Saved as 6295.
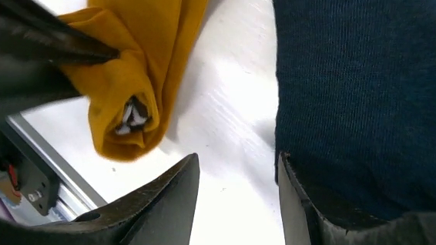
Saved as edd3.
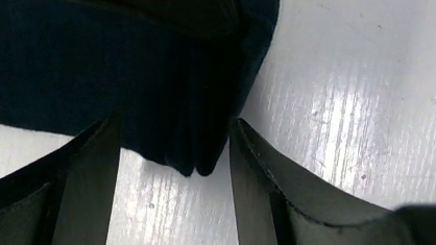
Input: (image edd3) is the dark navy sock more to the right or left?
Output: Left.
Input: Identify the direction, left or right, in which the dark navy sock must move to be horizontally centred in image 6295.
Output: Left.
